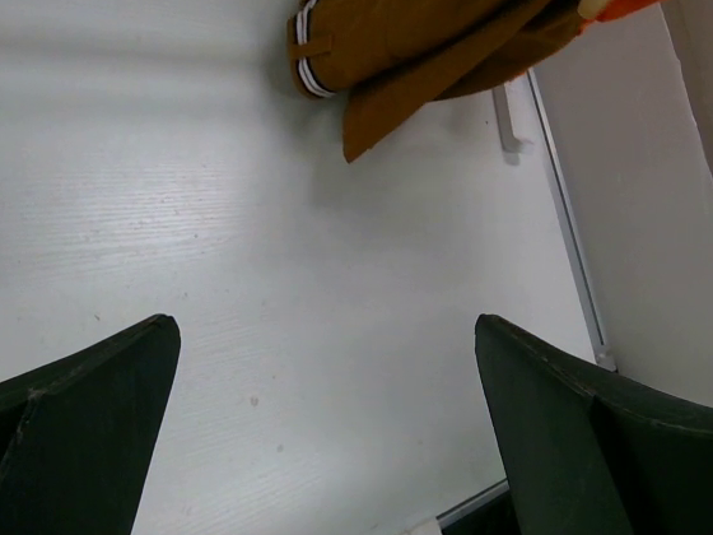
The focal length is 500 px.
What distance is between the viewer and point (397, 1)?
384 millimetres

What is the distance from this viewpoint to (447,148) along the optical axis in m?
0.594

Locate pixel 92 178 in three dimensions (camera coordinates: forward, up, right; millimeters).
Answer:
(381, 69, -206)

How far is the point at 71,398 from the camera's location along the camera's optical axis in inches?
3.58

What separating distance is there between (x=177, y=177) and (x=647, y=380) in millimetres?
681

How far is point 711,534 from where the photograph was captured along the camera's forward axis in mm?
60

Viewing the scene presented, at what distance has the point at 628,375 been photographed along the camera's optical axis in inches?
28.71

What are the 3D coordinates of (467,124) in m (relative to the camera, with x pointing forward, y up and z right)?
(0.622, 0.178, 0.138)

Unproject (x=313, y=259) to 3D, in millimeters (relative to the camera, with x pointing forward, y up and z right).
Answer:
(471, 8, -41)

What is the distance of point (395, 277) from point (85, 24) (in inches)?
13.97

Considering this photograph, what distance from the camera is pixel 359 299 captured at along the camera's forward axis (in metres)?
0.489

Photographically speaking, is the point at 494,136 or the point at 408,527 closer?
the point at 408,527

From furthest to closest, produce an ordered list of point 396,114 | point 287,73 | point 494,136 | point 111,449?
point 494,136, point 287,73, point 396,114, point 111,449

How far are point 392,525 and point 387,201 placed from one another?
31.8cm

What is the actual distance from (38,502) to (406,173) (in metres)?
0.504

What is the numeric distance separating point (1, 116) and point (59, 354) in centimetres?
18.0

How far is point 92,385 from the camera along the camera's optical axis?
9.8cm

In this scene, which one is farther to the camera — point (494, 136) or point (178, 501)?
point (494, 136)

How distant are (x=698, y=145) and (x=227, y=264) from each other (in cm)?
60.9

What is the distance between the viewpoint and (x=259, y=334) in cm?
42.9

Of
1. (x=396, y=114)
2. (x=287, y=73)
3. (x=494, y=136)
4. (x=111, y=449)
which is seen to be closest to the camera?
(x=111, y=449)

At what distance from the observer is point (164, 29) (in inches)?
17.19

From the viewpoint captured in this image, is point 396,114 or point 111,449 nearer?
point 111,449
